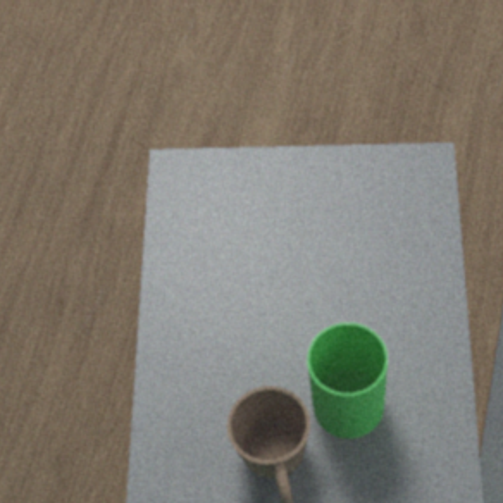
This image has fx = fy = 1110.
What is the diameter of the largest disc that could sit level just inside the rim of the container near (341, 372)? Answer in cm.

6.6 cm

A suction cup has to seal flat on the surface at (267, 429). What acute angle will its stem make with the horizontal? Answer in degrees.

89°

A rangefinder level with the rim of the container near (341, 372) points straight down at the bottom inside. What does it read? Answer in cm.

9.5 cm

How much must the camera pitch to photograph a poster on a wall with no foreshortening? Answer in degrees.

59°

